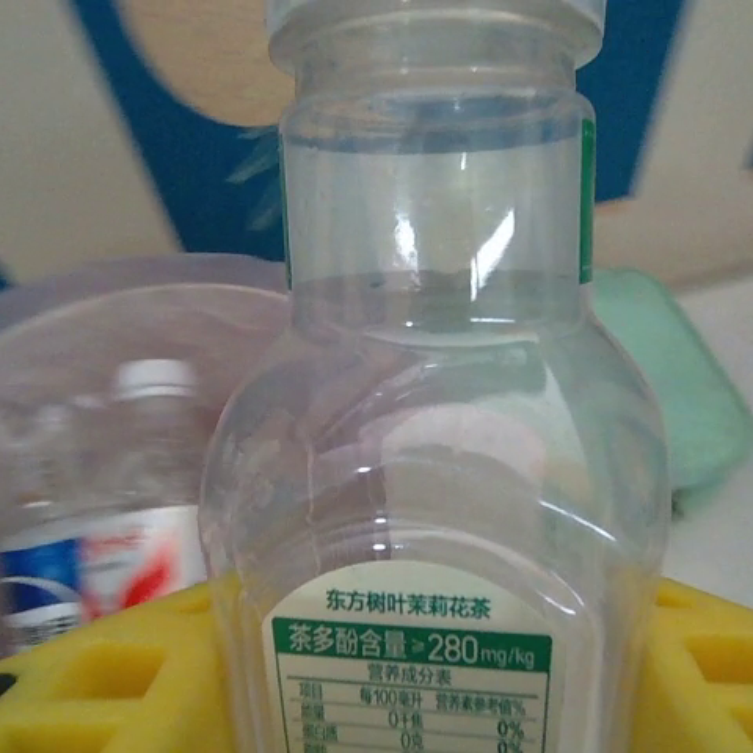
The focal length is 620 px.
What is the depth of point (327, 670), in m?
0.064
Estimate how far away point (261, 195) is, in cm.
47.4
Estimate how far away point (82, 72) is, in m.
0.371
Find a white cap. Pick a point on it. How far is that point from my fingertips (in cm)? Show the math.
Where the fingertips would meet: pixel (431, 605), depth ≈ 9.4 cm
White cap: pixel (154, 377), depth ≈ 28.9 cm
Forward = object depth - fingertip depth = 28.9 - 9.4 = 19.5 cm
Right of the fingertips ≈ -12.7 cm
Down from the fingertips ≈ -3.4 cm
Distance = √(forward² + right² + down²) = √(19.5² + (-12.7)² + (-3.4)²) = 23.5 cm
